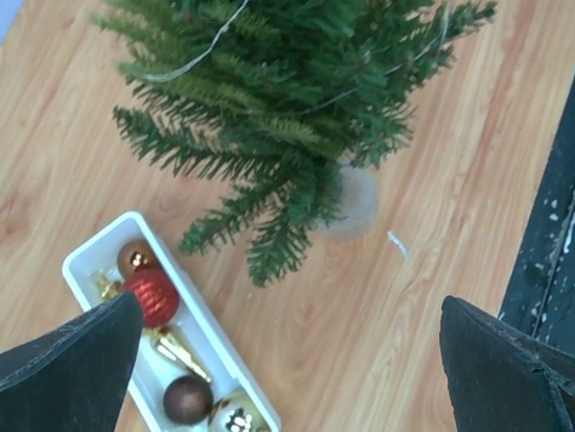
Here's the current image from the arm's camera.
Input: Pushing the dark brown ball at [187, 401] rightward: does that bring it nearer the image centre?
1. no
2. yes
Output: 2
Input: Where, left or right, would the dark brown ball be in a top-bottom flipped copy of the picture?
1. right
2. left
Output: 2
